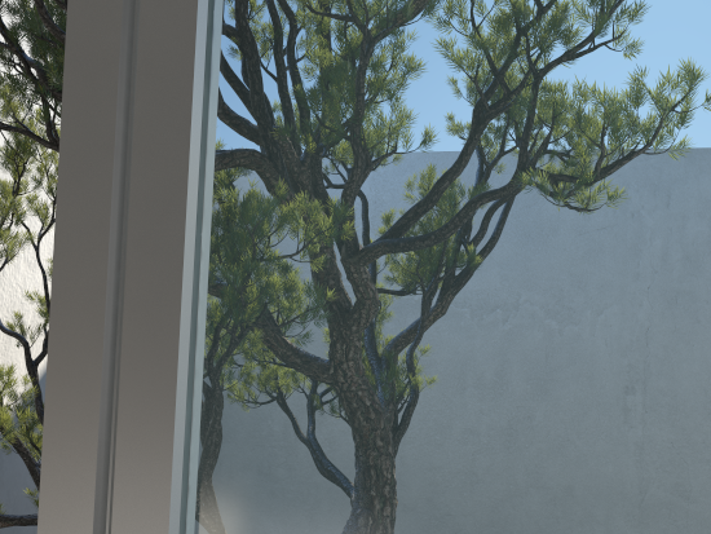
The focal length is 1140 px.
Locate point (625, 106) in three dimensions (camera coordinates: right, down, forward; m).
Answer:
(0.07, -0.04, 0.33)

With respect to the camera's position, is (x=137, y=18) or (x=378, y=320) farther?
(x=137, y=18)

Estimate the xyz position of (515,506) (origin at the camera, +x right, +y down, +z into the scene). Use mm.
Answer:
(45, 66, 314)

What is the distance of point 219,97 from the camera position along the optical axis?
0.36m

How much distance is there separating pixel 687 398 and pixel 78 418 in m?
0.17

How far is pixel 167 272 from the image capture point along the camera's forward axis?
0.34 metres

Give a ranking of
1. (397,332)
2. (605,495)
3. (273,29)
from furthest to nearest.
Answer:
(273,29) → (397,332) → (605,495)

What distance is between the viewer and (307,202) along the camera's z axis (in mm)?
343

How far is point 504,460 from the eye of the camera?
32cm

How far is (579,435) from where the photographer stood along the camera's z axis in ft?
1.03

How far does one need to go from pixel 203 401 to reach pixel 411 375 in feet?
0.21

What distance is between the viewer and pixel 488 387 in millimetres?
322

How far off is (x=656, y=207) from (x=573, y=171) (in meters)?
0.02

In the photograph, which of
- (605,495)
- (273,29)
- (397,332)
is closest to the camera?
(605,495)

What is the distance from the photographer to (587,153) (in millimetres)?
327

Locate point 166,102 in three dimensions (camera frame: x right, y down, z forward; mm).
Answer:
(-56, -48, 345)

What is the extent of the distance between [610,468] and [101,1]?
0.20 meters

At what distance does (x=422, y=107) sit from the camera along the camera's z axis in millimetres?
340

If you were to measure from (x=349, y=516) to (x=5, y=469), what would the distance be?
4.55 metres

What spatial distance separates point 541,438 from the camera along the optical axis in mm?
316

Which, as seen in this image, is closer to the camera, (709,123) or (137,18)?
(709,123)

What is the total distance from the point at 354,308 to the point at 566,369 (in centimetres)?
6

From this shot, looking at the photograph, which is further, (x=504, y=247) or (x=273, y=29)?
(x=273, y=29)
